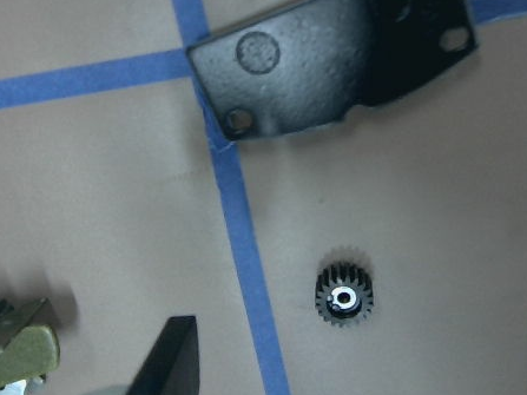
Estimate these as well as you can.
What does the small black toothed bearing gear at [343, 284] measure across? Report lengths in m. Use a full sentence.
Side to side, the width of the small black toothed bearing gear at [343, 284] is about 0.021 m.
